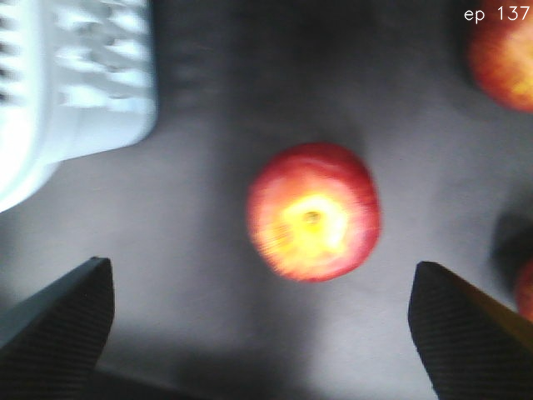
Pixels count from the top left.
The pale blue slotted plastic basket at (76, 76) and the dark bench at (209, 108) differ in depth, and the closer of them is the pale blue slotted plastic basket.
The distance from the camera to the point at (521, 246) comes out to 276 millimetres.
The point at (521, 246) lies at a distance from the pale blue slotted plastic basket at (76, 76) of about 279 millimetres.
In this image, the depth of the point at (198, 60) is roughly 290 millimetres.
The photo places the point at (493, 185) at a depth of 274 millimetres.
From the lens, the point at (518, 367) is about 77 millimetres away.
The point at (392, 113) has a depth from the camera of 278 millimetres.
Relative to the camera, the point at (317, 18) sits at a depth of 277 millimetres.
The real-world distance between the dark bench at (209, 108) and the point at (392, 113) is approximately 126 millimetres.
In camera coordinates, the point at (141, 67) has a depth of 255 millimetres.
